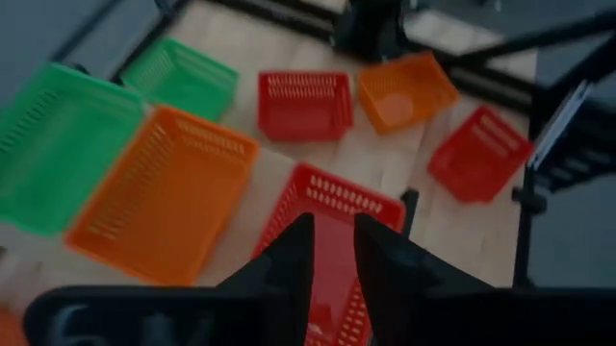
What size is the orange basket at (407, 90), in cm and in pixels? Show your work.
Actual size ~ 16.4 cm
Edge pixels: (362, 105), (447, 79)
Size in the image = sqrt((447 - 362)**2 + (105 - 79)**2) = 89 px
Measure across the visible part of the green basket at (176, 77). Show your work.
Actual size ~ 16.2 cm
Edge pixels: (137, 58), (228, 104)
Size in the image = sqrt((228 - 137)**2 + (104 - 58)**2) = 102 px
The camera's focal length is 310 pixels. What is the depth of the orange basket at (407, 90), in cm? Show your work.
Depth = focal length * actual size / size in the image = 310 * 16.4 / 89 = 57.1 cm
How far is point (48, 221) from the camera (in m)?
0.286
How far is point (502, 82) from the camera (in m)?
0.624
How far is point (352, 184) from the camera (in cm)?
29.6
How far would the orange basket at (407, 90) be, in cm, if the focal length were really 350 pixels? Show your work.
Depth = focal length * actual size / size in the image = 350 * 16.4 / 89 = 64.5 cm
